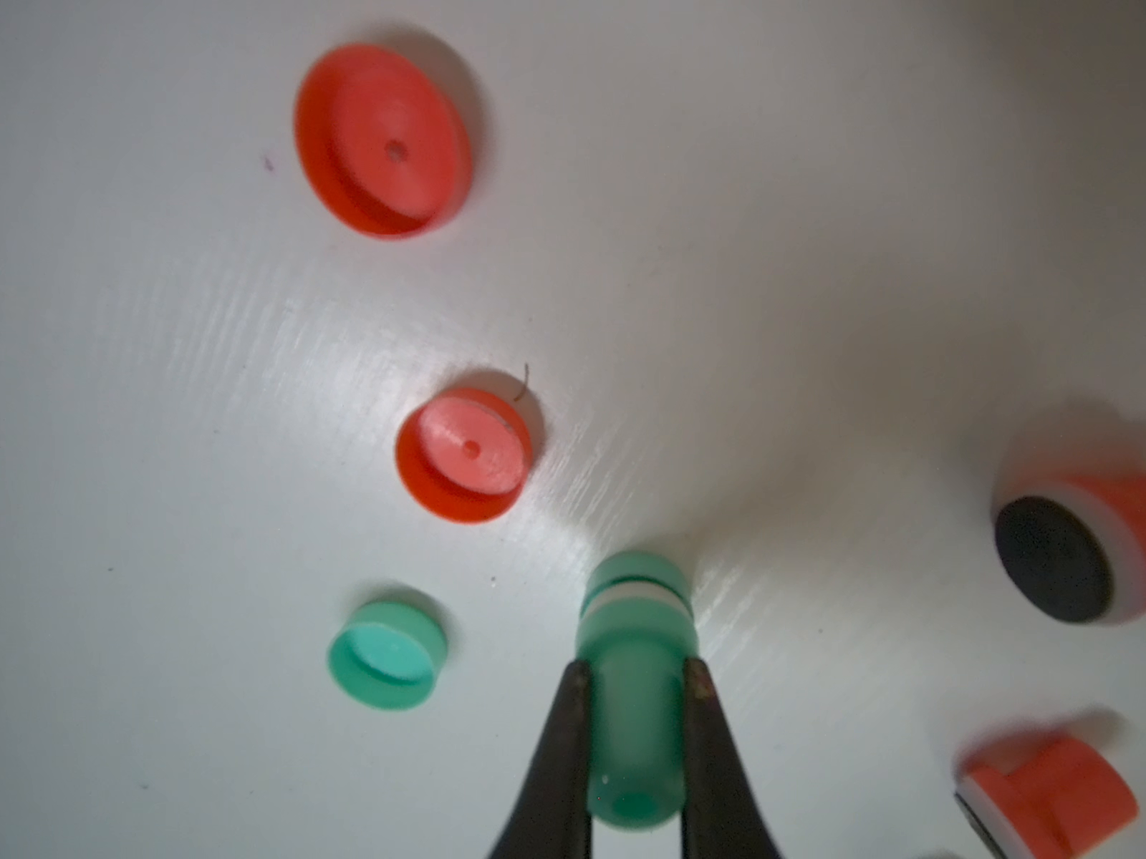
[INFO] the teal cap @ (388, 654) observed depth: 12 centimetres
